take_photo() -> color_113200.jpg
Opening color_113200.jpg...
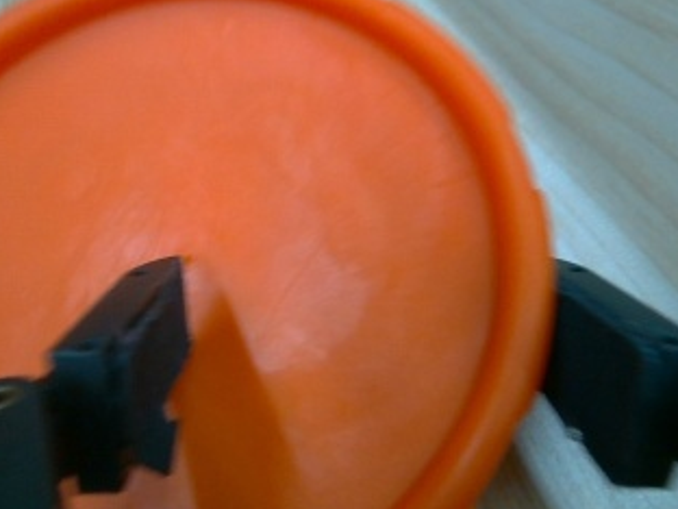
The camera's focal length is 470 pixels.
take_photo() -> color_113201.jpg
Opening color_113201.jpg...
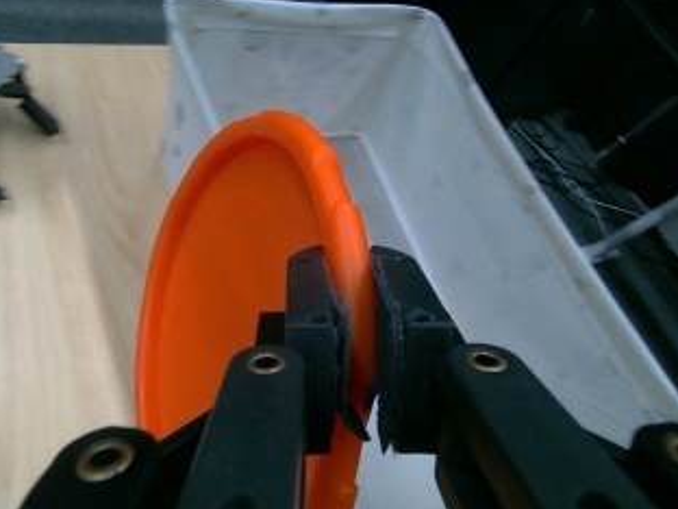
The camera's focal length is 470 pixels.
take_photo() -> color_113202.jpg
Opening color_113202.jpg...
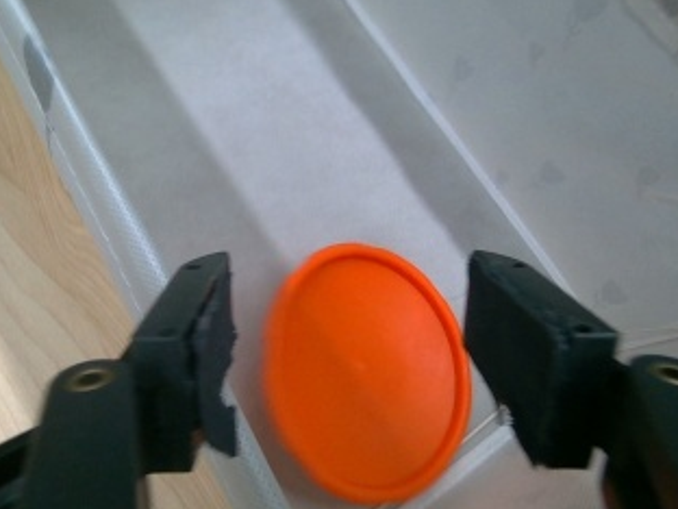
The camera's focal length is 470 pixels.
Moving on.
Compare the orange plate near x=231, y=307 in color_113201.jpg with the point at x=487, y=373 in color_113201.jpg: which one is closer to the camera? point at x=487, y=373 in color_113201.jpg
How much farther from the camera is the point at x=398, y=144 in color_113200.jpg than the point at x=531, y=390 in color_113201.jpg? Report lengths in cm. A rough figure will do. 4
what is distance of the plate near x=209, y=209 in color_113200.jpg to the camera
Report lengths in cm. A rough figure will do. 10
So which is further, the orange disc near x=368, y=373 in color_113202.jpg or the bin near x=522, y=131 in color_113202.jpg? bin
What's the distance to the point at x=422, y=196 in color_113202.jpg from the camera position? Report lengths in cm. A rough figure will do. 37
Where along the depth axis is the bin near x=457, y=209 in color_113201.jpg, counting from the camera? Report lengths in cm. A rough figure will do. 52
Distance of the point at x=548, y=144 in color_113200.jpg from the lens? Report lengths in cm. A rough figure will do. 13
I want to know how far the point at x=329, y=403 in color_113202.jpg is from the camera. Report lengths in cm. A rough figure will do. 29
